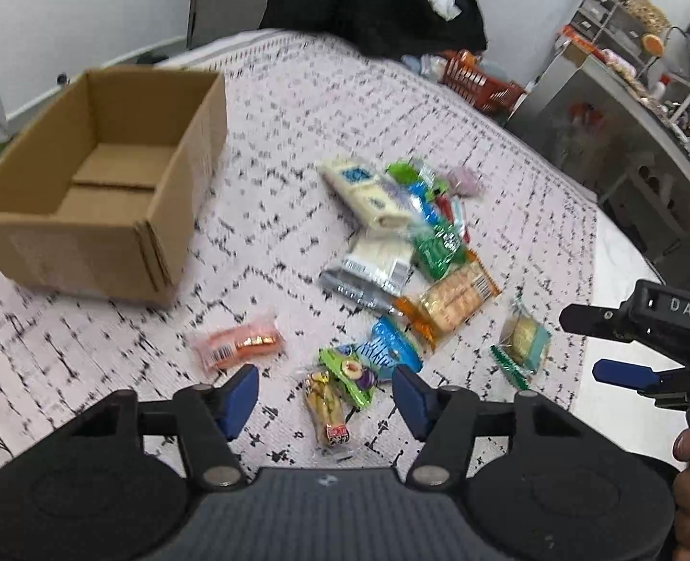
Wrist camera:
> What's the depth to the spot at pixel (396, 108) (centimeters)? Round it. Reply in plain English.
The distance from the camera to the spot at pixel (396, 108) is 48 cm.
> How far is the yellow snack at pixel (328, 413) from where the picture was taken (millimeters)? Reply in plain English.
The estimated depth of the yellow snack at pixel (328, 413) from the camera is 211 mm.
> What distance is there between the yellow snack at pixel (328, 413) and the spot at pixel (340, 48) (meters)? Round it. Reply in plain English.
The spot at pixel (340, 48) lies at a distance from the yellow snack at pixel (328, 413) of about 0.62 m.
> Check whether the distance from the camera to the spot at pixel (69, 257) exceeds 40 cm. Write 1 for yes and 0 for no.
0
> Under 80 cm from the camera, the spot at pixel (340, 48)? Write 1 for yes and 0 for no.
1
